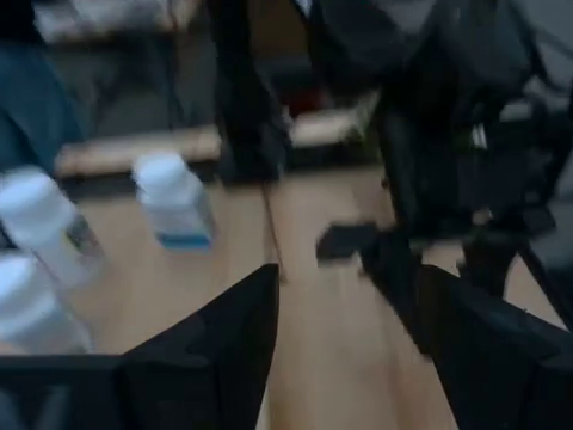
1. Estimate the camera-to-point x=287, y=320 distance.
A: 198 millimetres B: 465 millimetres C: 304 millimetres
B
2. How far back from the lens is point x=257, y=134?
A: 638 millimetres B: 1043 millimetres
A
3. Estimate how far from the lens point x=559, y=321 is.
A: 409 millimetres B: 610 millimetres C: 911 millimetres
A
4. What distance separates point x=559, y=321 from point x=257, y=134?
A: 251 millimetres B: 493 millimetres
B
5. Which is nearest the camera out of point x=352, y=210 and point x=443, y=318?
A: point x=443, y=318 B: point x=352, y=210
A
